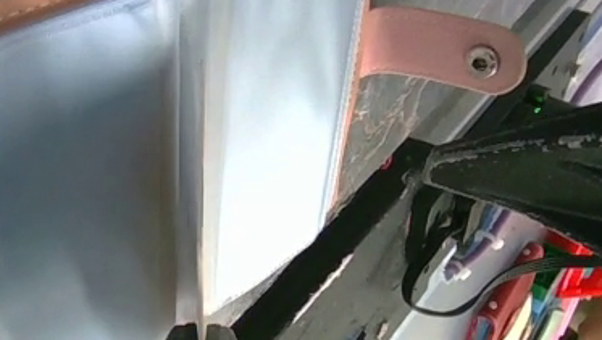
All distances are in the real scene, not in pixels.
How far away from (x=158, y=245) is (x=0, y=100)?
61mm

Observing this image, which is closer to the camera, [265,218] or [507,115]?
[265,218]

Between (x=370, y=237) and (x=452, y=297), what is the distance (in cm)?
21.4

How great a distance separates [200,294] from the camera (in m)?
0.175

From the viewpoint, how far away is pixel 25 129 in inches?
4.55

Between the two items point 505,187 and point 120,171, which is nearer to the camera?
point 120,171

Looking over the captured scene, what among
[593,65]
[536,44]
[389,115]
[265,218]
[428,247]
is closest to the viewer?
[265,218]

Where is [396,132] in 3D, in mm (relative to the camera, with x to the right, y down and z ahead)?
(35, -13, 280)

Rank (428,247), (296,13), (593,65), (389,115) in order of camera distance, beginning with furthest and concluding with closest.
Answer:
(593,65), (428,247), (389,115), (296,13)

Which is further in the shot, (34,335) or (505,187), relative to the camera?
(505,187)

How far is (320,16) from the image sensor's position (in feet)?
0.604

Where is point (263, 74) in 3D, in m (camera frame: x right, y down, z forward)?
(-0.010, -0.022, 0.172)

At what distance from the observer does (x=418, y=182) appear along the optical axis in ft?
1.080

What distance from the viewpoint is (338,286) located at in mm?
294

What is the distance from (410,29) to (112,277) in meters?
0.117

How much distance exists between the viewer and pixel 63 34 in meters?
0.116

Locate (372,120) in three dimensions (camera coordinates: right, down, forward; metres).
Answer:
(0.024, -0.017, 0.255)

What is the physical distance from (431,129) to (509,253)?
0.297m

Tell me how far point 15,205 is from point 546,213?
5.39 inches

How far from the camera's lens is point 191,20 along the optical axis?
0.468 feet

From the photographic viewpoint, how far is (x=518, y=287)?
2.105 ft

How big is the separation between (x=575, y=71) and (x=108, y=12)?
0.421m

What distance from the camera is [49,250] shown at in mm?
130
